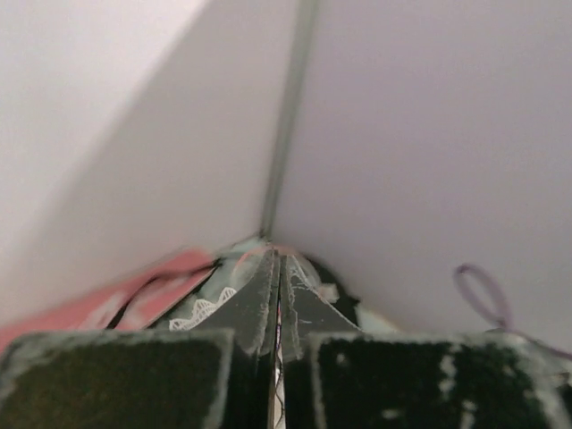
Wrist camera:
how much deeper in the frame is pixel [132, 282] than pixel [287, 383]
Options: 76.8 centimeters | 45.4 centimeters
76.8 centimeters

depth of pixel [332, 263]
Options: 176.4 centimeters | 296.8 centimeters | 104.8 centimeters
104.8 centimeters

How distant is pixel [132, 282] from pixel [287, 383]?
Options: 146.5 centimeters | 28.1 centimeters | 48.7 centimeters | 84.4 centimeters
84.4 centimeters

Can you estimate how far pixel [159, 264] is from pixel [468, 195]?
Options: 324.5 centimeters | 705.4 centimeters | 149.2 centimeters | 68.6 centimeters
68.6 centimeters

Measure the straight-line distance from pixel [332, 263] to pixel [517, 181].
Options: 49.5 centimeters | 87.4 centimeters
49.5 centimeters

